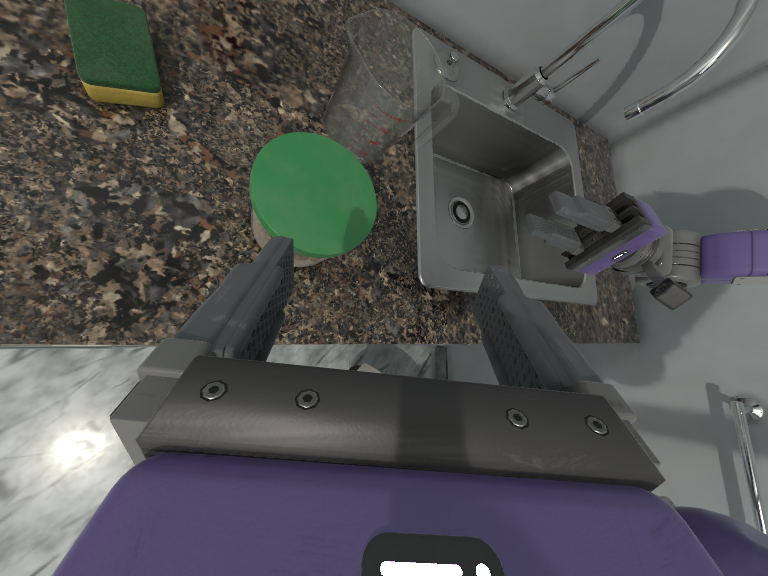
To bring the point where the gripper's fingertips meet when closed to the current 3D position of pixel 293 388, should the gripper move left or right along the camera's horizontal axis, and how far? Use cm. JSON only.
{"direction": "left", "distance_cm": 2.1}

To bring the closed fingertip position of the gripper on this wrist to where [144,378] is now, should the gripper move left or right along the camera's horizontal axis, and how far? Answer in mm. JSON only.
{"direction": "left", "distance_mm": 57}

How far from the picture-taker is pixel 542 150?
0.79 meters

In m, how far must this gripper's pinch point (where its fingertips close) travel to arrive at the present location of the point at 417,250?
0.35

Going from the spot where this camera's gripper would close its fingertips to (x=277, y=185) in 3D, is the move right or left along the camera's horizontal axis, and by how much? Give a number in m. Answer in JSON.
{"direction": "left", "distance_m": 0.105}

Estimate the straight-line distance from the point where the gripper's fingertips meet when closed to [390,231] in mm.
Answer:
328

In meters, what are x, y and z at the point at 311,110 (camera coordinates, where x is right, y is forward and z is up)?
(-0.105, 0.437, 0.258)

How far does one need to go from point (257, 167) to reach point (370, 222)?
12.3cm

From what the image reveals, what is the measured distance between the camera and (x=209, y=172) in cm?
35.7

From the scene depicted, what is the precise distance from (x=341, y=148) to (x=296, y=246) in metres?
0.13

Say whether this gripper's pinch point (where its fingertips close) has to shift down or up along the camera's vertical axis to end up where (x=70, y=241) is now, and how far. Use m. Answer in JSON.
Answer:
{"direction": "up", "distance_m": 0.038}

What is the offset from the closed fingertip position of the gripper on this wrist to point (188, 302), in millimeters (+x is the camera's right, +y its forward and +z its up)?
(-214, 172, -22)

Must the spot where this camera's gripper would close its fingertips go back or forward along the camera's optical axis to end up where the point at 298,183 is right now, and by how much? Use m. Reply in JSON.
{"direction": "forward", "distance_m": 0.146}

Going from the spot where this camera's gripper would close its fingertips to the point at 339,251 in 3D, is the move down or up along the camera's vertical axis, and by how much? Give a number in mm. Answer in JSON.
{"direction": "up", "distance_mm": 31}

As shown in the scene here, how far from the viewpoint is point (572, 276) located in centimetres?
75.7

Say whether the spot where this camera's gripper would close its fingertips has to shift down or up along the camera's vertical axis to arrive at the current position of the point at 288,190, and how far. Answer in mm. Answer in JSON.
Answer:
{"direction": "up", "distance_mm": 89}

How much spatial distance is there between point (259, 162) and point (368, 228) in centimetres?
12.3

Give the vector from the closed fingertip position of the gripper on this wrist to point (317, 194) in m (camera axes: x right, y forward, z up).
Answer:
(-0.071, 0.154, 0.089)

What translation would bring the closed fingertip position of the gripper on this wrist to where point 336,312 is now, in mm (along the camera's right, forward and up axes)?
(-67, 253, -39)

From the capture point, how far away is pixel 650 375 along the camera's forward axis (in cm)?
81.8
